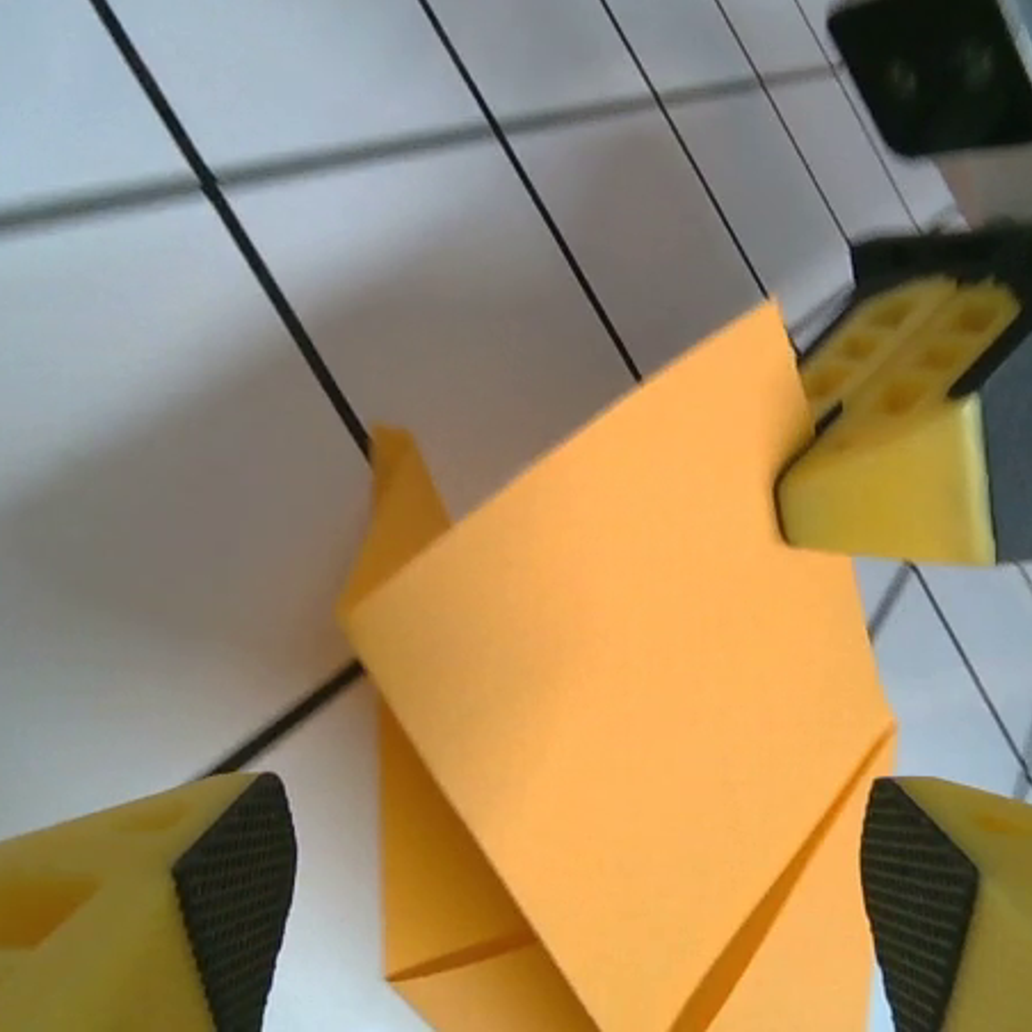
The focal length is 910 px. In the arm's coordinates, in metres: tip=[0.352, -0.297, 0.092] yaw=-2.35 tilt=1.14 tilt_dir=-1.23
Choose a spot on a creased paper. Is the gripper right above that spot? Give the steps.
Creased paper: at (635, 690)
Going straight down, the gripper lands at: (237, 874)
Offset right in the picture ≈ 0.041 m
Offset up in the picture ≈ 0.028 m
Picture right, in the arm's axes = (cos(yaw), sin(yaw)) = (cos(-2.35), sin(-2.35)) = (-0.703, -0.711)
Picture up, in the arm's axes = (-sin(yaw), cos(yaw)) = (0.711, -0.703)
Move = offset right · picture right + offset up · picture up = 0.041 · (-0.703, -0.711) + 0.028 · (0.711, -0.703) = (-0.009, -0.049) m
New position = tip + move = (0.352, -0.297) + (-0.009, -0.049) = (0.343, -0.346) m
Distance to move = √((-0.009)² + (-0.049)²) = 0.050 m
Lined up (within 0.02 m)? 0.050 ≥ 0.02, so no
